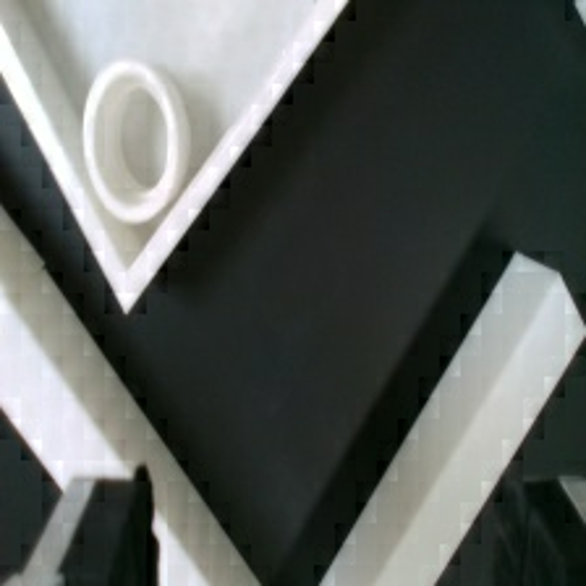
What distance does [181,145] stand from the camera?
15.6 cm

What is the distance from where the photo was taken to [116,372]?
0.18 metres

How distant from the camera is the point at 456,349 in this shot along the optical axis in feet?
0.66

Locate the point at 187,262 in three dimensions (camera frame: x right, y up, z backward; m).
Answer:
(-0.049, 0.006, -0.182)

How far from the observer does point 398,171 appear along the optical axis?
0.613 ft

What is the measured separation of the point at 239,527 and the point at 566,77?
0.632 feet

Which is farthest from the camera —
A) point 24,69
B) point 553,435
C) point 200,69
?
point 553,435

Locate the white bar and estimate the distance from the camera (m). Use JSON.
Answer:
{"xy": [485, 393], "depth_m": 0.173}

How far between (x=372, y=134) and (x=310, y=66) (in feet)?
0.11

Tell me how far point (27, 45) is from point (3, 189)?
0.131 ft

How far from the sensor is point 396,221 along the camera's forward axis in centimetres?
18.9

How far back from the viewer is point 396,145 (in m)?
0.18

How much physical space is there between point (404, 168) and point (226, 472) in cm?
11.4

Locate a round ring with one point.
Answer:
(137, 132)

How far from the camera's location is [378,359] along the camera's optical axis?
0.20 metres

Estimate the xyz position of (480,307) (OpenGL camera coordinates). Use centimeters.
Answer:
(8.8, -0.5, -19.9)

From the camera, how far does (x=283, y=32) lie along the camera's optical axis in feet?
0.57

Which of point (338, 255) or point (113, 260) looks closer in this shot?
point (113, 260)

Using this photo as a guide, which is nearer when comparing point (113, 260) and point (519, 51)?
point (113, 260)
